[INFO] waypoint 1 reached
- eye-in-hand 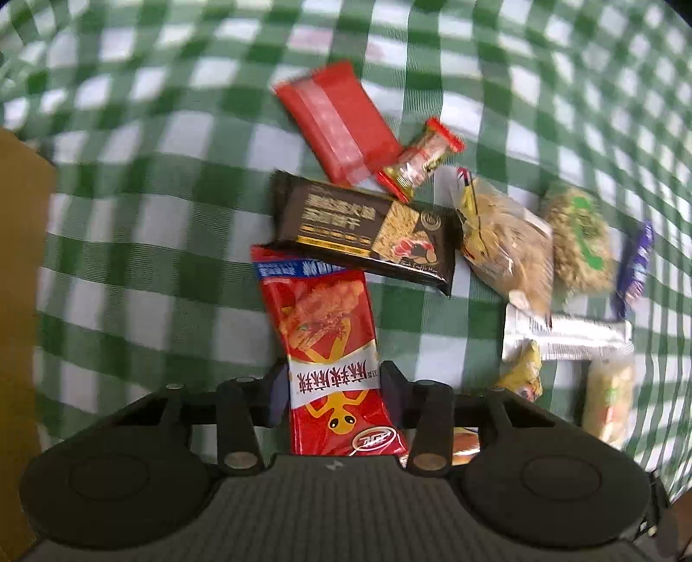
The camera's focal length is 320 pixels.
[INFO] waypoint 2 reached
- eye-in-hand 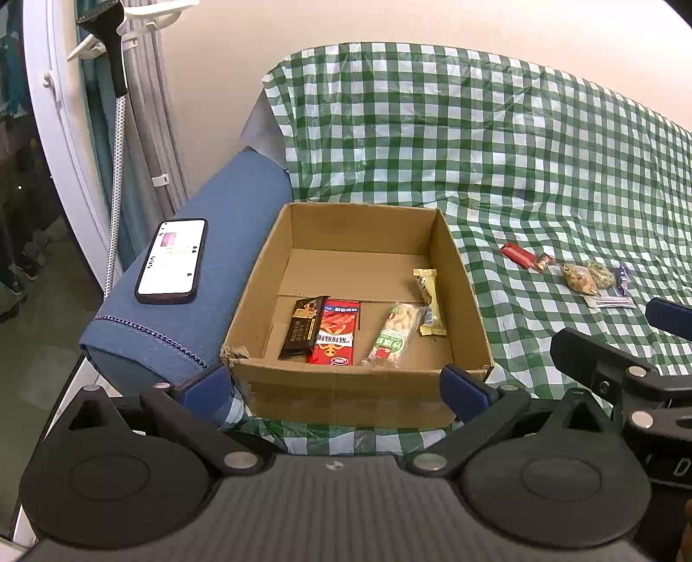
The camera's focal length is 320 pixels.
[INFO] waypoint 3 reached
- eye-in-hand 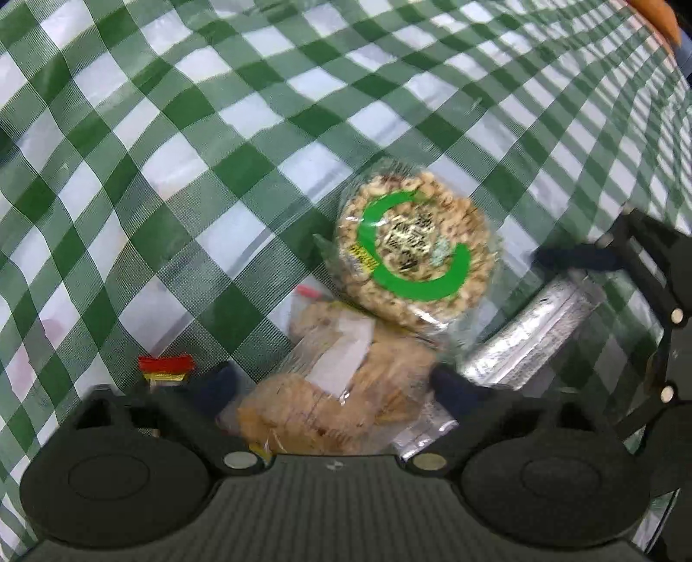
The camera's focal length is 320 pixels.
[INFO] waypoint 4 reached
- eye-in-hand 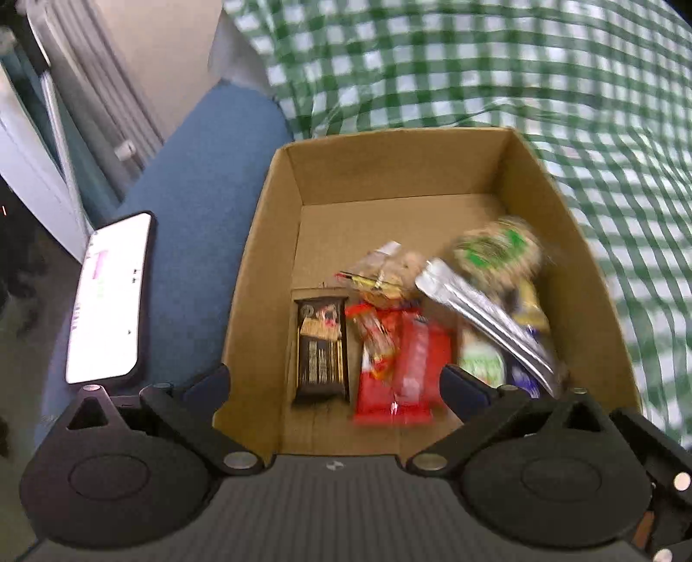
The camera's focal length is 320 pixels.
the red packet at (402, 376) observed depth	25.0 centimeters
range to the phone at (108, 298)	20.2 centimeters
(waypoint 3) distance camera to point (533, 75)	17.0 centimeters
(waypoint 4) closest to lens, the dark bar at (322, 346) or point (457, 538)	Point (457, 538)
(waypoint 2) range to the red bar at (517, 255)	62.1 centimeters
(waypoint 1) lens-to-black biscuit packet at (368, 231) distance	16.4 centimeters
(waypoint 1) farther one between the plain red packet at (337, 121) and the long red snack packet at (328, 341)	The plain red packet
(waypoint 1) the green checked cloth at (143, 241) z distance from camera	15.4 centimeters
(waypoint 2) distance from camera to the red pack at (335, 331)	45.6 centimeters
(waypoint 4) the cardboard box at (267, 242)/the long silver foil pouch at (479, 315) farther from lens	The cardboard box
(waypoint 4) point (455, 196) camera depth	38.6 centimeters
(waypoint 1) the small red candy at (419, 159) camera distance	17.3 centimeters
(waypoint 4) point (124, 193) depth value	62.6 centimeters
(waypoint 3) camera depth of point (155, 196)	12.5 centimeters
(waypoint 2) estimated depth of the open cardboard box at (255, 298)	41.7 centimeters
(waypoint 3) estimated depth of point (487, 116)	15.2 centimeters
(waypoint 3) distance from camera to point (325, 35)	16.4 centimeters
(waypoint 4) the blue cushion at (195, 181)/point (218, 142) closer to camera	The blue cushion at (195, 181)
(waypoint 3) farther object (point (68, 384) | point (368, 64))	Point (368, 64)
